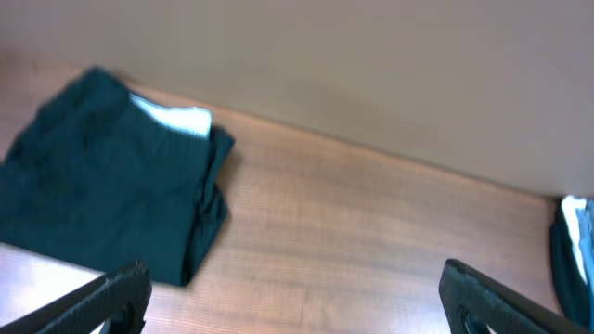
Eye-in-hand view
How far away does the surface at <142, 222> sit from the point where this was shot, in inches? approx. 15.2 inches
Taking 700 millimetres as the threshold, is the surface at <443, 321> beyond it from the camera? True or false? false
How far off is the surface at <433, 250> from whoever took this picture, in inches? approx. 21.0 inches
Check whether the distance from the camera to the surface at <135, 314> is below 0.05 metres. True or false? false
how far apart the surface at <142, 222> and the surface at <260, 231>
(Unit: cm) approx. 16.5 centimetres
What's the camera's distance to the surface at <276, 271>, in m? approx. 0.443 metres
